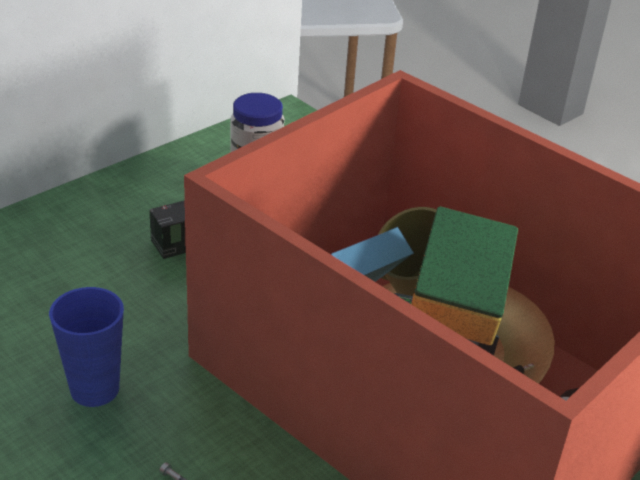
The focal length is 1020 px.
Estimate how far point column 93, row 346 lies from the cup seen at column 92, row 350 in the physical scene. Use m.
0.005m
Is point column 428, row 195 out past 2m from the camera?
[A] Yes
[B] No
B
farther from camera: point column 38, row 243 than the cup seen at column 92, row 350?
[A] No
[B] Yes
B
How much larger is the depth of point column 370, row 183 than that of point column 93, row 346?
[A] 0.074m
[B] 0.204m
[C] 0.123m
B
What's the depth of the sponge seen at column 466, row 273 in this frame?
[A] 0.481m
[B] 0.854m
[C] 0.271m
B
what depth is point column 383, row 114 at
[A] 2.225m
[B] 1.076m
[C] 4.601m
B
Looking at this photo, what's the depth of point column 637, row 472?
[A] 0.949m
[B] 0.471m
A
